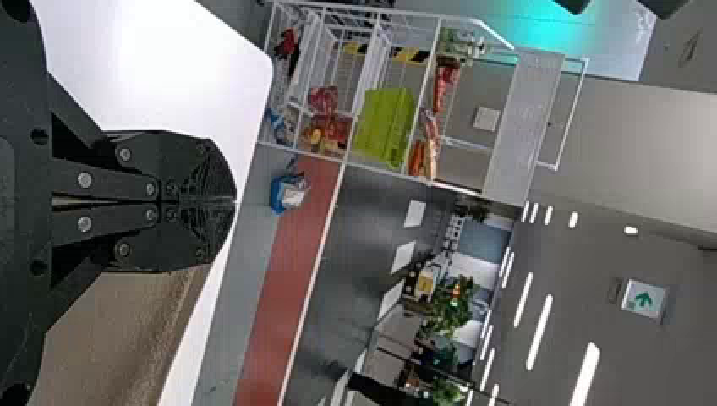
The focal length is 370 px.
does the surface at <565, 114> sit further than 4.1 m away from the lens No.
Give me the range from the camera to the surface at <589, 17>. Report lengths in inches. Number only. 81.0
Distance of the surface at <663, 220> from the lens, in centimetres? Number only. 185.5
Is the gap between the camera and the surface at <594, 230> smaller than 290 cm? No.
